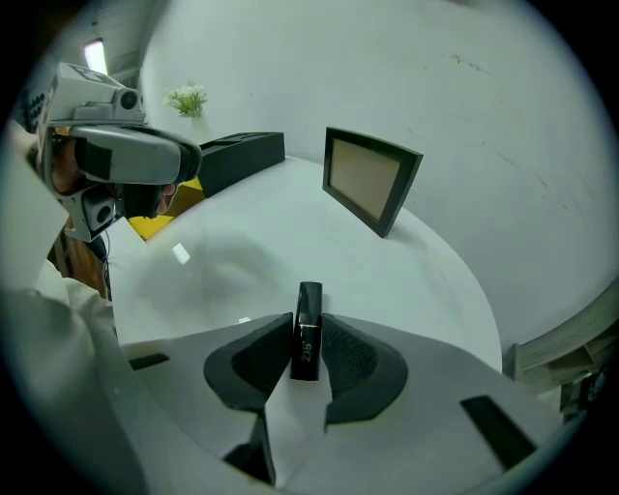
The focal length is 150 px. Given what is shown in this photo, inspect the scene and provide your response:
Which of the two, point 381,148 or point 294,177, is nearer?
point 381,148

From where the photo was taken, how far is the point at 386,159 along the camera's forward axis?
0.450 feet

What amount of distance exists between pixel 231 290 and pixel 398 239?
221 mm

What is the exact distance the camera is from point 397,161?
12.7 centimetres

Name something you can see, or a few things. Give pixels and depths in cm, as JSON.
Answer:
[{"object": "black lipstick tube", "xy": [307, 334], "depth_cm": 10.2}, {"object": "small white scrap", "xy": [180, 254], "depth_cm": 16.3}]

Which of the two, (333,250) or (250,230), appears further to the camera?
(250,230)

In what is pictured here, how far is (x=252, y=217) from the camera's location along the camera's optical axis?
0.703 ft

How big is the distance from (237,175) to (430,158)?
430 mm

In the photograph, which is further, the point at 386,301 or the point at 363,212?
the point at 363,212

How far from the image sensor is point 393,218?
0.167 metres

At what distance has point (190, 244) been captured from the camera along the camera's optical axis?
0.175m

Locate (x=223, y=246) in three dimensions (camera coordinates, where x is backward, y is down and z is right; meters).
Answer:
(-0.175, 0.002, -0.112)

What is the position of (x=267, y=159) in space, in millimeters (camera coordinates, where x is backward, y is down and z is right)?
(-338, -221, -108)

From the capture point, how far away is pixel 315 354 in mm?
97

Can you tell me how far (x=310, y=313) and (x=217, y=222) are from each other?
19.5 centimetres

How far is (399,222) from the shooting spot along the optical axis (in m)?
0.213

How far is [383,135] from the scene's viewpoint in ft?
0.875

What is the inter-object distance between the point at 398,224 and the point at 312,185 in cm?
17.9
